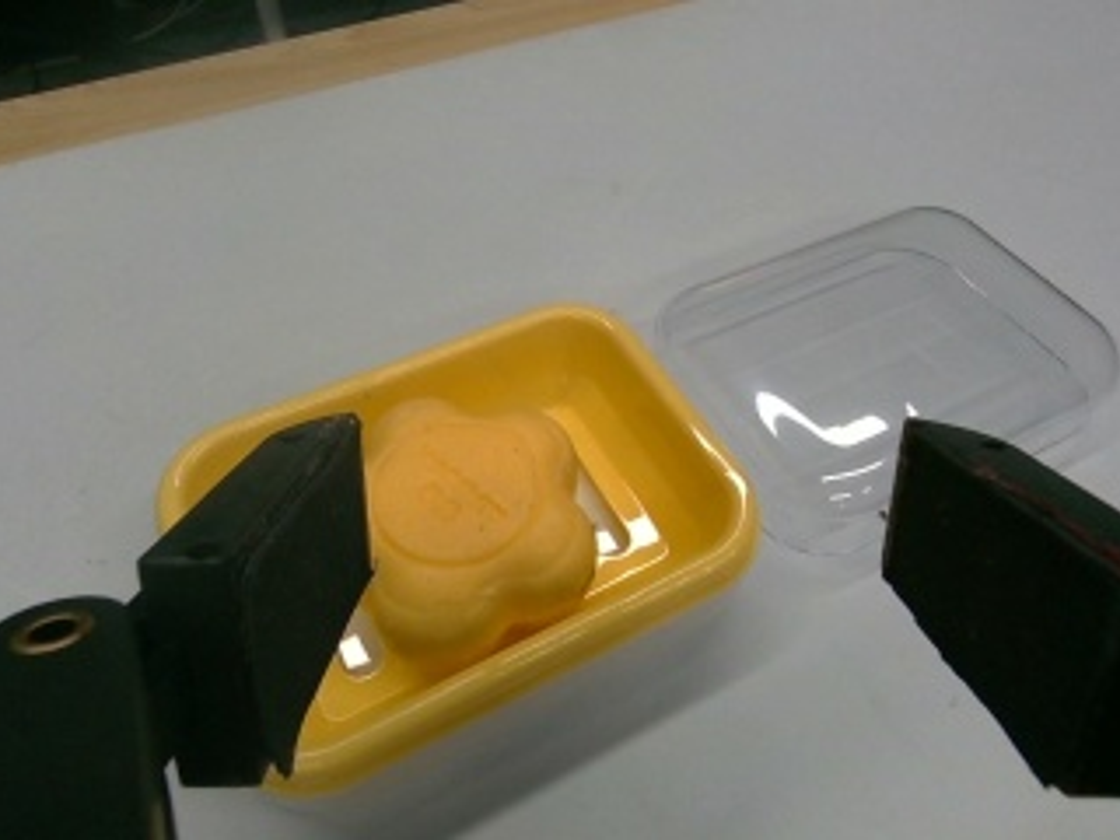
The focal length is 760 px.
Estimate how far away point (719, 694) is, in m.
0.19
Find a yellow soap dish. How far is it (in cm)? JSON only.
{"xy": [680, 460], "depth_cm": 19.7}
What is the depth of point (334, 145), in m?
0.32
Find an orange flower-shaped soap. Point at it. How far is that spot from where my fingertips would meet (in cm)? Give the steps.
Where the fingertips would meet: pixel (618, 470), depth ≈ 11.4 cm
Orange flower-shaped soap: pixel (481, 512), depth ≈ 16.5 cm
Forward = object depth − fingertip depth = 16.5 − 11.4 = 5.1 cm
Right of the fingertips ≈ -2.5 cm
Down from the fingertips ≈ 1.2 cm
Straight-line distance = √(forward² + right² + down²) = √(5.1² + (-2.5)² + 1.2²) = 5.8 cm
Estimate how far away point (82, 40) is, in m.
1.42
